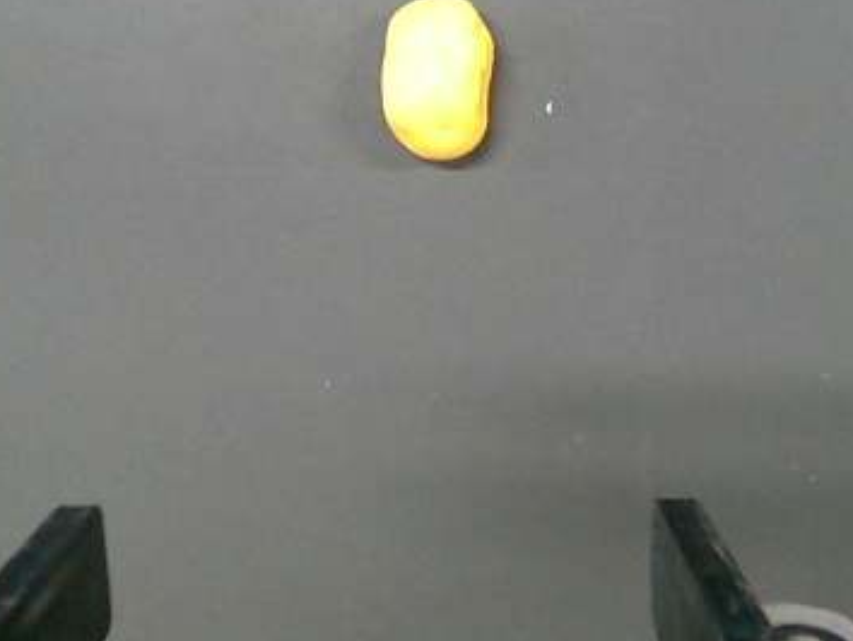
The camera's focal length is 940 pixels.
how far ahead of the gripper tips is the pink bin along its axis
I don't see a pink bin.
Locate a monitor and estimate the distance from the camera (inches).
I'd need a view that shows the monitor, and this one doesn't.
